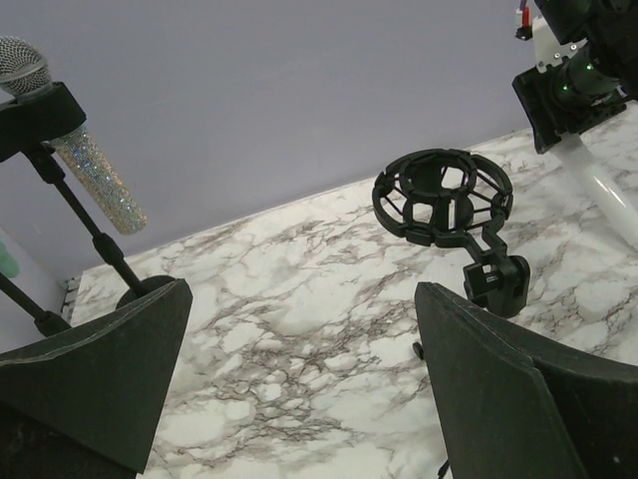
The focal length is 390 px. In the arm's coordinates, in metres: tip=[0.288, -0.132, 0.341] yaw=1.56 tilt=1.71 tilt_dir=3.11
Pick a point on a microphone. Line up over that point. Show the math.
Microphone: pixel (25, 77)
Where the gripper would land: below the image
Error right in the image ~ -0.270 m
Error up in the image ~ 0.273 m
Image right, in the arm's axes = (cos(yaw), sin(yaw)) = (cos(1.56), sin(1.56)) = (0.011, 1.000)
Image up, in the arm's axes = (-sin(yaw), cos(yaw)) = (-1.000, 0.011)
Move = error right * image right + error up * image up = -0.270 * (0.011, 1.000) + 0.273 * (-1.000, 0.011) = (-0.276, -0.267) m
Target = tip + move = (0.288, -0.132) + (-0.276, -0.267) = (0.012, -0.399) m
Length of the move = sqrt((-0.276)**2 + (-0.267)**2) = 0.384 m
Already lined up (within 0.02 m)? 0.384 >= 0.02, so no
